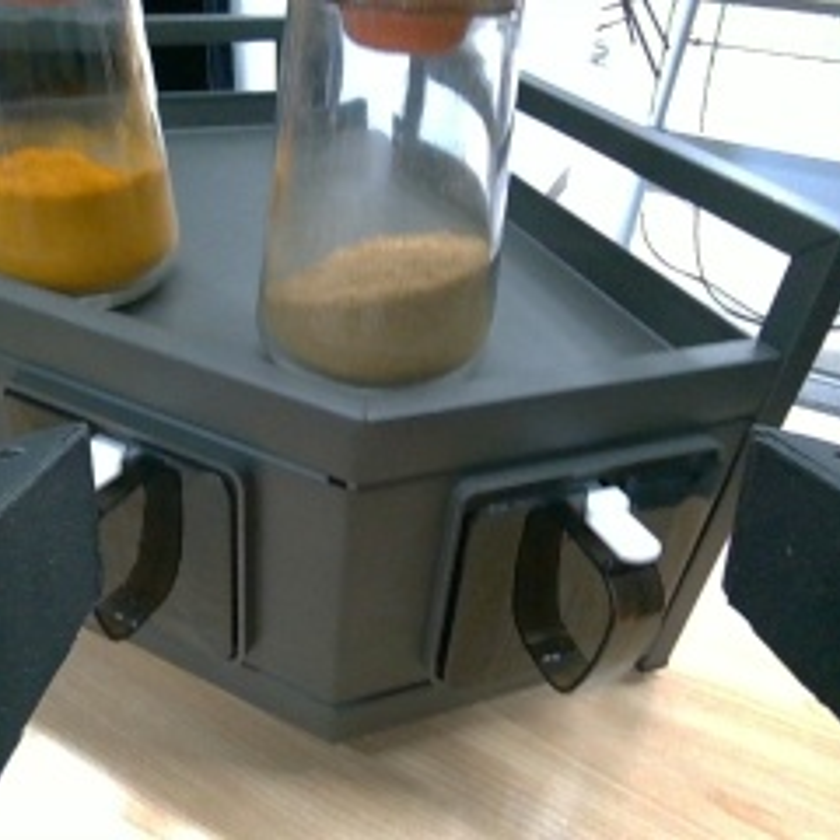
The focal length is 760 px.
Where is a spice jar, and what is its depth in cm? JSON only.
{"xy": [400, 64], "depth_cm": 15.9}
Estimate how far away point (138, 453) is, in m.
0.206
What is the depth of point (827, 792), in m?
0.264
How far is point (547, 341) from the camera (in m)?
0.248
